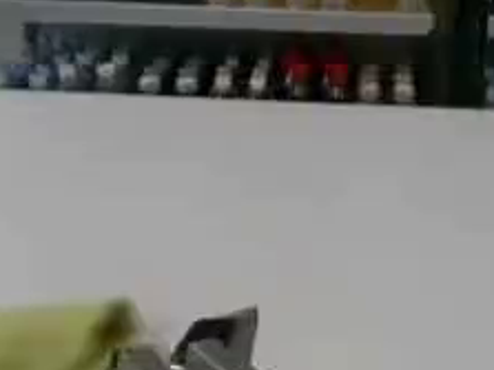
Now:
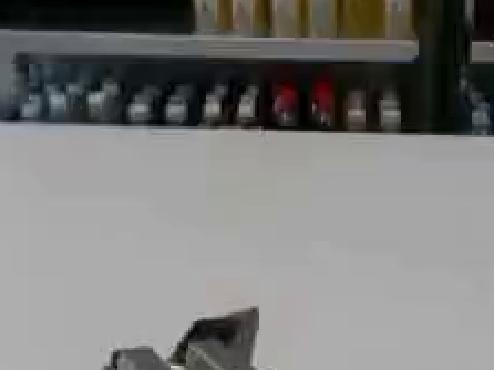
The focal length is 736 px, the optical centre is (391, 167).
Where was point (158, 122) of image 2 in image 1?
[167, 93]
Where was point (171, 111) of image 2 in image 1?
[181, 83]
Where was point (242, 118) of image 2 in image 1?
[253, 91]
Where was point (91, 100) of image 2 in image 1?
[100, 71]
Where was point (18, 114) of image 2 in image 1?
[26, 83]
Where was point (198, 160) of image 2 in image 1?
[207, 130]
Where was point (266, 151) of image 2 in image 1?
[278, 122]
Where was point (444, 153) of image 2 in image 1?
[458, 127]
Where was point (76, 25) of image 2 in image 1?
out of view
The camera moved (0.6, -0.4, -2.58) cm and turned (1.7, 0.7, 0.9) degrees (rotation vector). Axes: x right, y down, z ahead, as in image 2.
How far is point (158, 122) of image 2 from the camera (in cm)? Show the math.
Match in image 1: (167, 93)
Lens distortion: small
With the camera's turn undone = (167, 93) rotated by (-1.7, -0.7, -0.9) degrees = (157, 118)
Disparity in y = 118 - 122 = -4 px, too small to triangulate
Depth ≈ 149.2 cm
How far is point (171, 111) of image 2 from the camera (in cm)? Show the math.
Match in image 1: (181, 83)
Lens distortion: small
With the camera's turn undone = (181, 83) rotated by (-1.7, -0.7, -0.9) degrees = (171, 108)
Disparity in y = 108 - 111 = -3 px, too small to triangulate
Depth ≈ 145.9 cm
